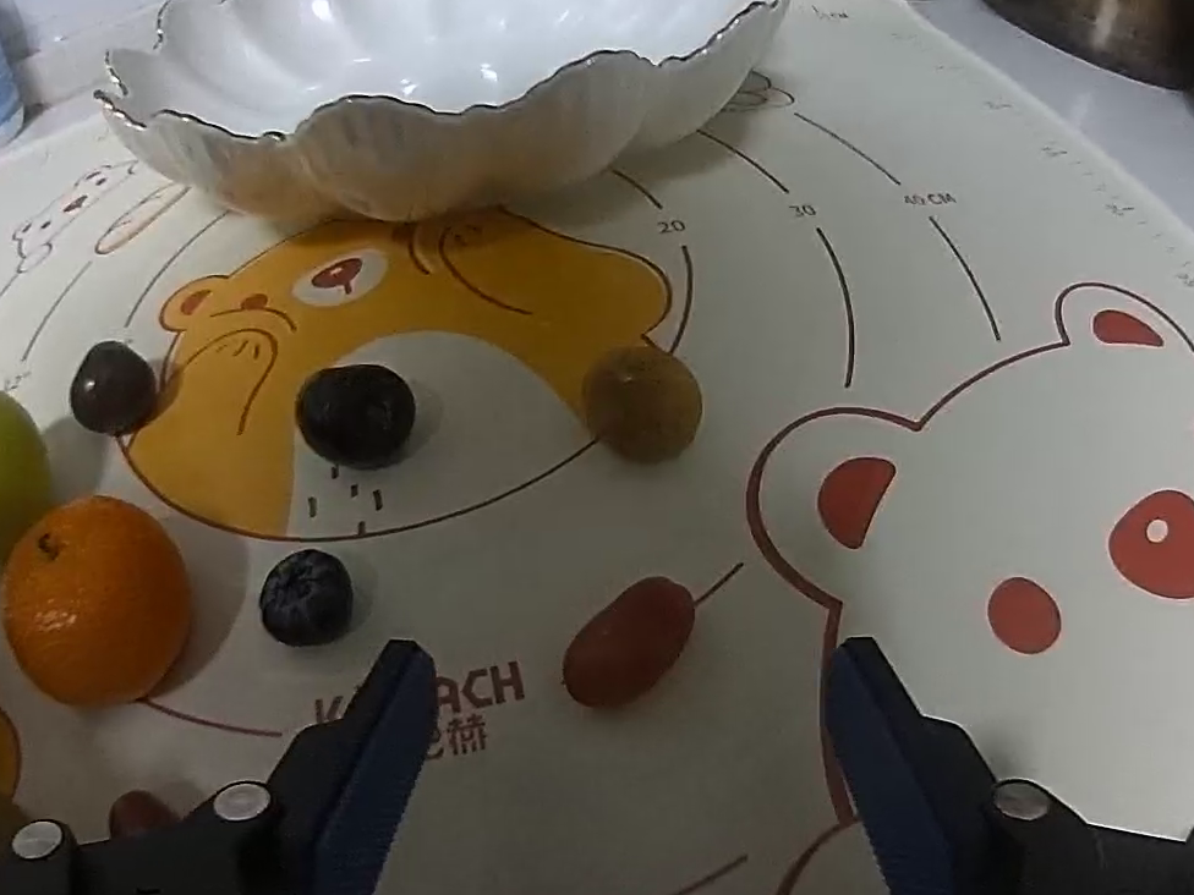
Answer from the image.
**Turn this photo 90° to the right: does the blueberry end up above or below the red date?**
above

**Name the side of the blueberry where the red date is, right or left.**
right

